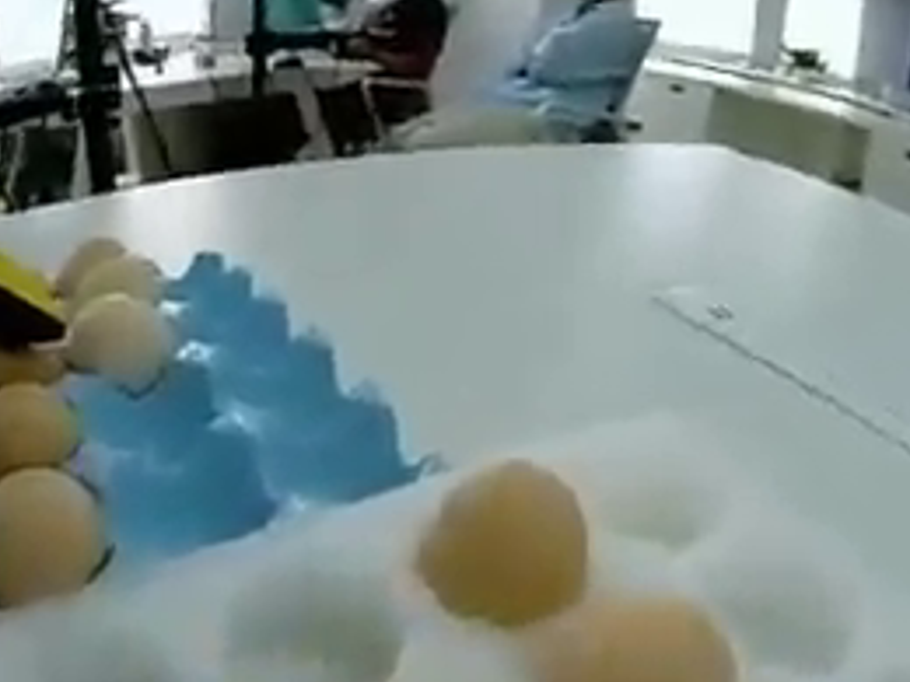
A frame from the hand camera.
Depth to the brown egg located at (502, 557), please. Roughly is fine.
17 cm
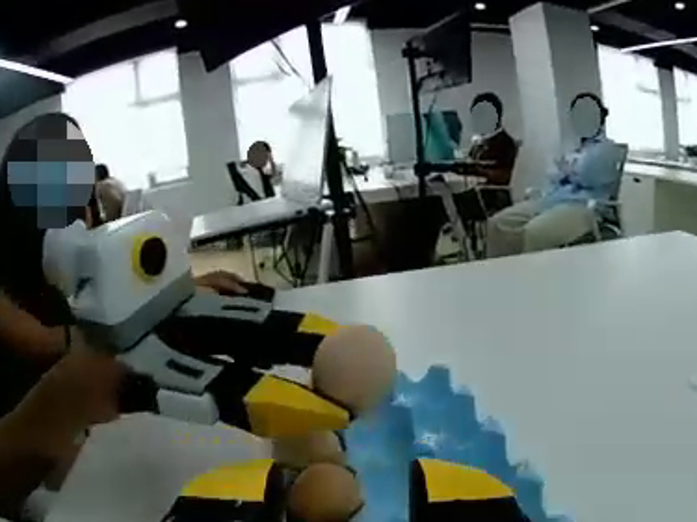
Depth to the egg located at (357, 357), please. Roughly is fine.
19 cm
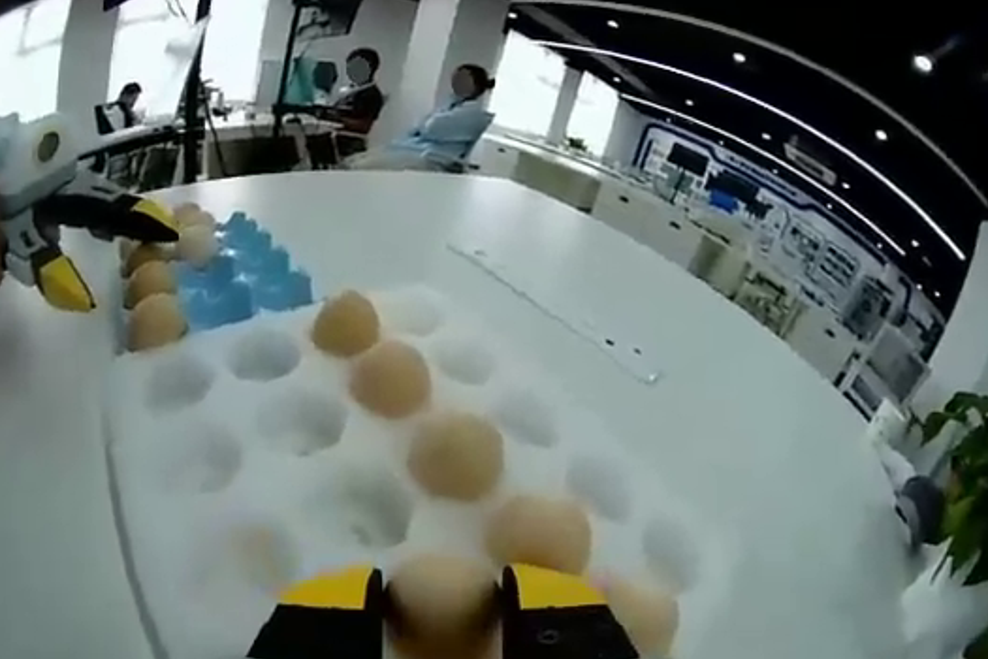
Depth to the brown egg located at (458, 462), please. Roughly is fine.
16 cm
